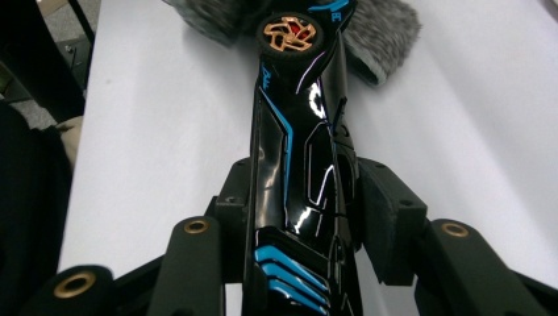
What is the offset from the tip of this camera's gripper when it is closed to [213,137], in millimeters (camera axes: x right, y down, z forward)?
(-44, -18, 45)

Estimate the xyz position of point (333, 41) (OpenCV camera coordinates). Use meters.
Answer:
(0.015, -0.031, 0.077)

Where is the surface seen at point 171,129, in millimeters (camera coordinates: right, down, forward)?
(-60, -16, 161)

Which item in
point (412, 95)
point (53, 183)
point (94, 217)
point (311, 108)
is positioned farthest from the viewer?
point (53, 183)

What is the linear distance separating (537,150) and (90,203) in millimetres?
226

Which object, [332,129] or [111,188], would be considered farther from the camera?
[111,188]

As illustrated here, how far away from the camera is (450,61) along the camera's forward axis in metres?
0.174

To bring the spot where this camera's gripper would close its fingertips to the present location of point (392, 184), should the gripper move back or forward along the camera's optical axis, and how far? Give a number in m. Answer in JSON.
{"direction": "back", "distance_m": 0.036}

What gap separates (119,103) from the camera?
0.566ft

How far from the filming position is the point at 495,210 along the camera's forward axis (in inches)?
5.11

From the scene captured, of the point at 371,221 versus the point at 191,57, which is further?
the point at 191,57

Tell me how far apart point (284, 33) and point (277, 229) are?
0.165 feet

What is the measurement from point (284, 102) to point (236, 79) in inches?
4.46

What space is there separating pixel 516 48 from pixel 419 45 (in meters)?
0.058

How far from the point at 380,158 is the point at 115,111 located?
0.506 feet

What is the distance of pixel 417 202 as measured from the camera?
6.8cm

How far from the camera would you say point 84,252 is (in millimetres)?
131

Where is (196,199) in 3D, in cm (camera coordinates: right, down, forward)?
(-4.0, 2.0, 14.0)

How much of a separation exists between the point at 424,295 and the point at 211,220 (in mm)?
52

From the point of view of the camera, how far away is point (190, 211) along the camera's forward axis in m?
0.138

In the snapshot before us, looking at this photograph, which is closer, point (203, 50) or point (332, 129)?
point (332, 129)

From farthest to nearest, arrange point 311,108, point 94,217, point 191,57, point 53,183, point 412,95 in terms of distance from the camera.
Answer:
point 53,183 > point 191,57 > point 412,95 > point 94,217 > point 311,108

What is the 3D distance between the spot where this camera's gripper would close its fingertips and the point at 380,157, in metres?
0.055

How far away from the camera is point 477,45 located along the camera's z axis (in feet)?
0.589

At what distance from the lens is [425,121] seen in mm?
155

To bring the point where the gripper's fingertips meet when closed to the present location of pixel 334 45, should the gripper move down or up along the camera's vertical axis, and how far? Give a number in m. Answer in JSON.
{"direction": "up", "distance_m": 0.037}

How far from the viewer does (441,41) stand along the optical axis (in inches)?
7.21
